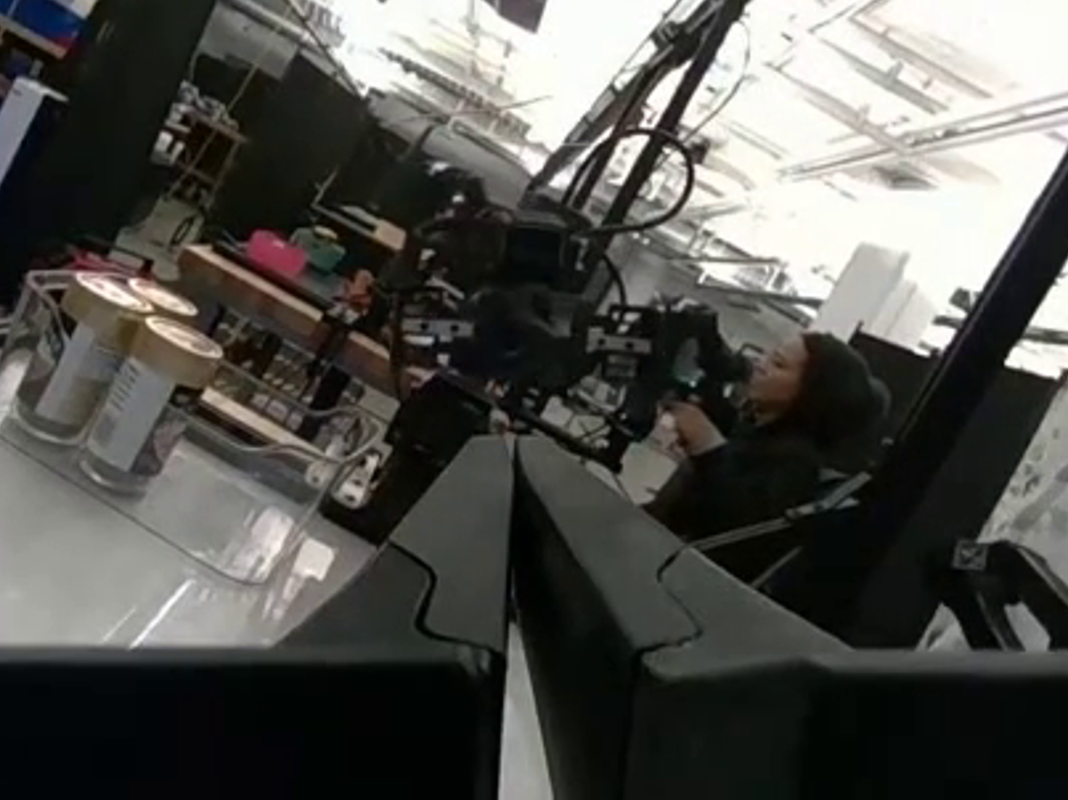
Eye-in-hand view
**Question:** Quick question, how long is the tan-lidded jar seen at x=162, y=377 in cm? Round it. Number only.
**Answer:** 12

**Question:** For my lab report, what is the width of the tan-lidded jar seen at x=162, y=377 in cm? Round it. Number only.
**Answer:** 5

